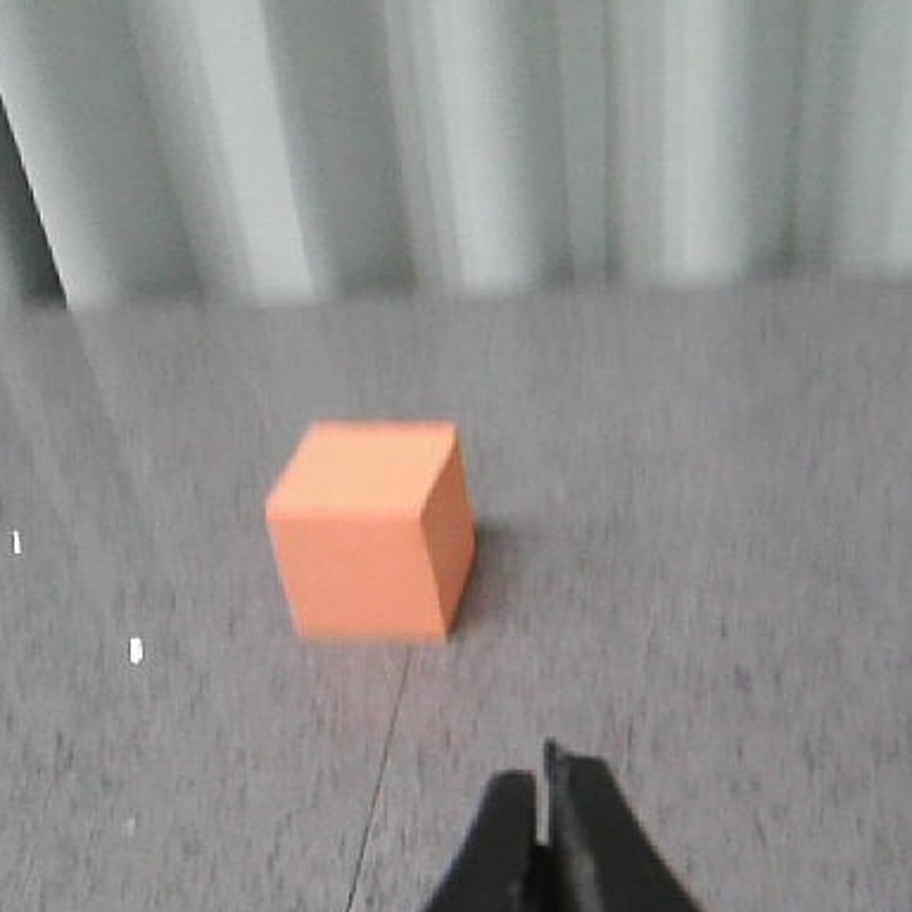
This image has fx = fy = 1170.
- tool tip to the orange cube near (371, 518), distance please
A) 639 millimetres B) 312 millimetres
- B
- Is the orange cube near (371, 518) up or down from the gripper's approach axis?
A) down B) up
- A
